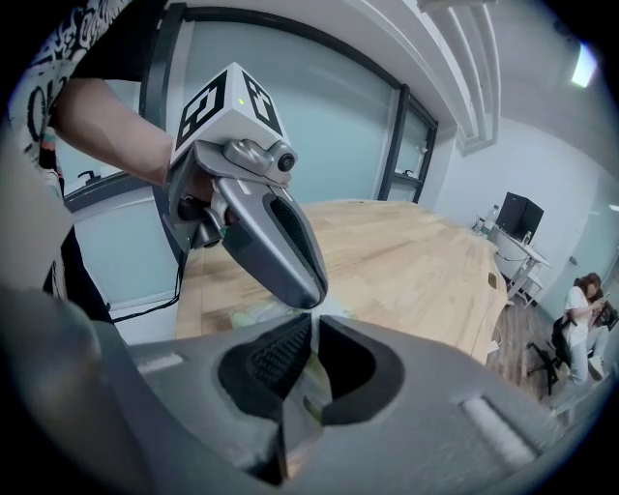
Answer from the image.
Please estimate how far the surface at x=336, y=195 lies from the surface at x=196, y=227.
Just about 120.6cm.

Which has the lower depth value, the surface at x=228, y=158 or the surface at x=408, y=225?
The surface at x=228, y=158 is in front.

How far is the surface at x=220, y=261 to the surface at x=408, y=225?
The distance is about 66.3cm.

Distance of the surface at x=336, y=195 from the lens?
The camera is 121.5cm from the surface at x=336, y=195.

